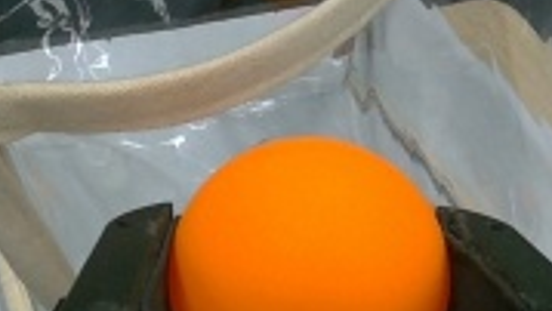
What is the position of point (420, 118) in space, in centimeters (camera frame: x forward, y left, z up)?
(43.5, -9.2, 2.3)

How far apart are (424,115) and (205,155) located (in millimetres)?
146

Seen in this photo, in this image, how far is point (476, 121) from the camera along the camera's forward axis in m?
0.440

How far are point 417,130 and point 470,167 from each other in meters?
0.041

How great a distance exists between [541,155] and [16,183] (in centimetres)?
36.9

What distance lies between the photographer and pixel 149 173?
1.221ft

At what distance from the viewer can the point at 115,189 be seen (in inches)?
14.25

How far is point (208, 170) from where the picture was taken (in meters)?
0.381

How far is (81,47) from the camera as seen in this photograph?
1.425 feet

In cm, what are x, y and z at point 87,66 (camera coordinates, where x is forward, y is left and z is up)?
(42.5, 11.9, 5.6)

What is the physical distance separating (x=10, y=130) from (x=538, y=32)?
19.31 inches

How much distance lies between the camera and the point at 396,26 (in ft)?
1.642

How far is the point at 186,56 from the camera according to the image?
44.5 cm

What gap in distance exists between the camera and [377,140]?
0.417 m

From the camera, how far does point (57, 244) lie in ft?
0.440

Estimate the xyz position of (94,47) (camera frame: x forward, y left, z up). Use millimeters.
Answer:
(436, 118, 69)
